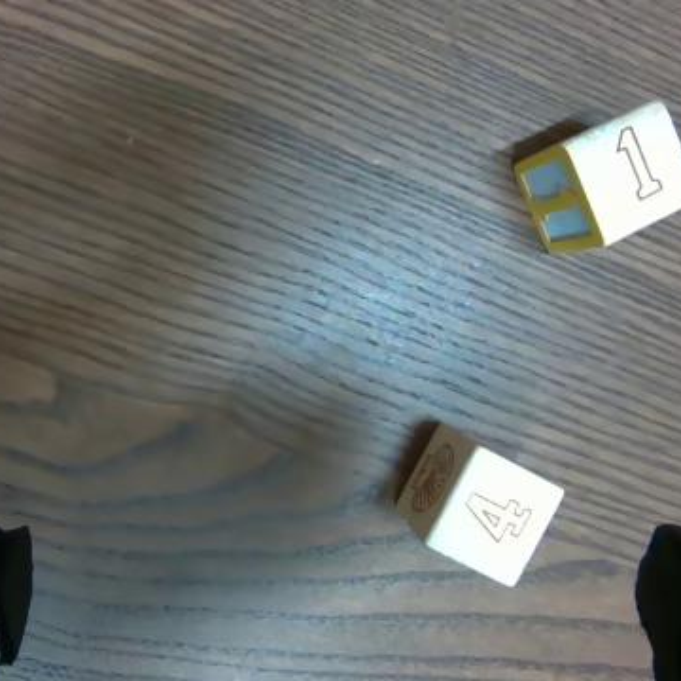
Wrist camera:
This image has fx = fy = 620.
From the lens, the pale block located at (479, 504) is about 16.2cm away.
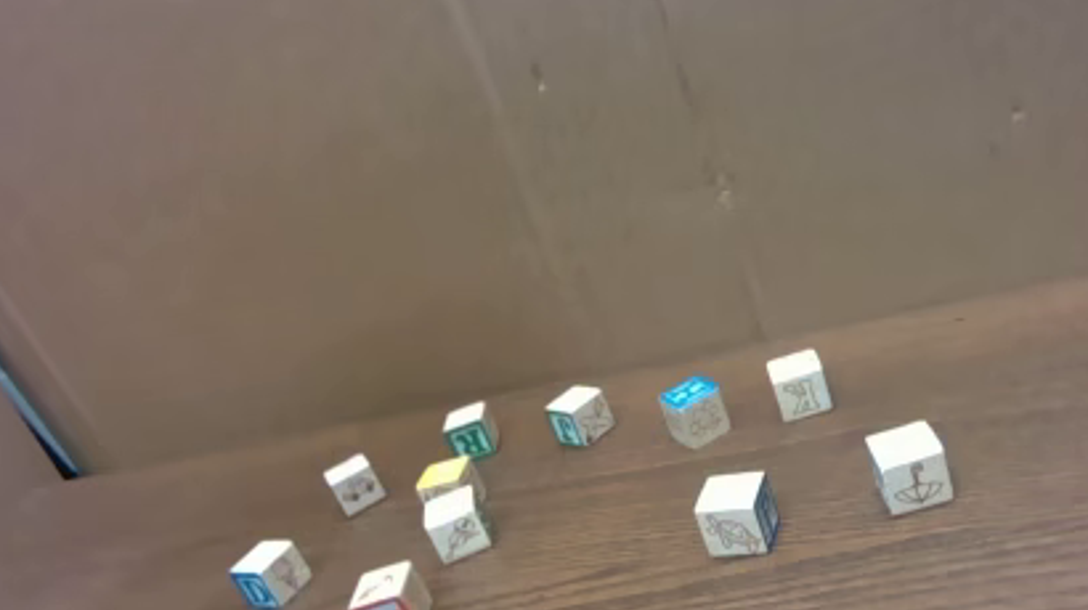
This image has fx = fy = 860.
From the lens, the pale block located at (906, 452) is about 39.5cm away.
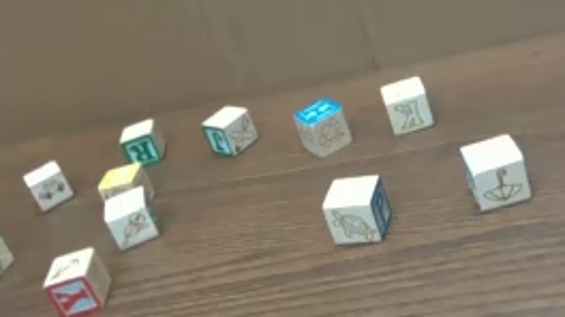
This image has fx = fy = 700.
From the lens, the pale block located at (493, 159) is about 39.6cm away.
